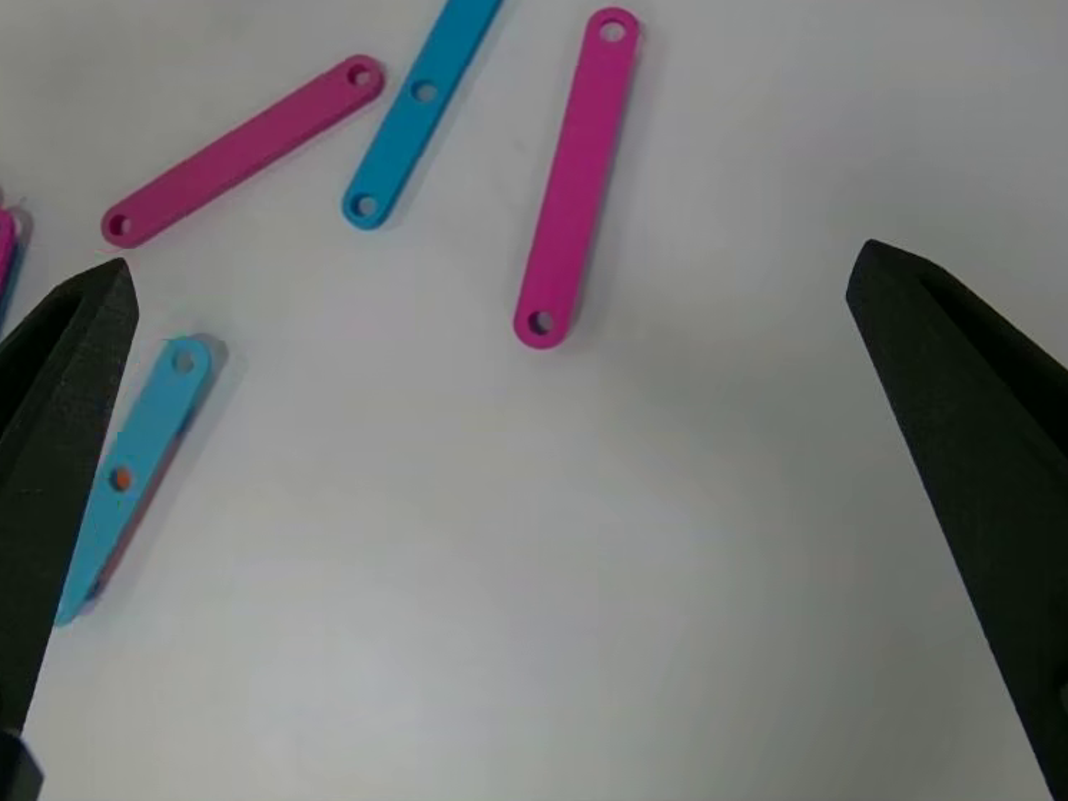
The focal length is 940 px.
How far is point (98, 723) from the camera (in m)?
0.345
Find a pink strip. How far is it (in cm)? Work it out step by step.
Position in the image: (348, 86)
Endpoints: (105, 238), (381, 66)
Size in the image = √((381 - 105)² + (238 - 66)²) = 325 px
Physical size ≈ 13.2 cm
Depth = focal length × physical size / size in the image = 940 × 13.2 / 325 = 38.2 cm
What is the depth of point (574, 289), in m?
0.335
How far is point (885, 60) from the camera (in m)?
0.344
